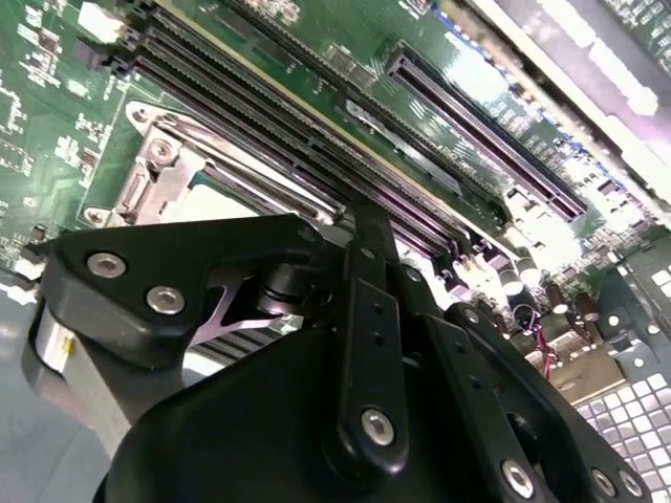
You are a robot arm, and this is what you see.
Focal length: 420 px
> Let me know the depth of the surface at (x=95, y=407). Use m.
0.072 m.
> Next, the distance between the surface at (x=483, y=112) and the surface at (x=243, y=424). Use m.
0.124 m.
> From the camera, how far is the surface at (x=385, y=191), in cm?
15.8 cm.
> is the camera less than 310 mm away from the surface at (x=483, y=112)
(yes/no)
Yes.
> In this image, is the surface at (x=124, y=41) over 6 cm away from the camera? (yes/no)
Yes.
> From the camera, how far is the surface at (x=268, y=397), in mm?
69 mm.
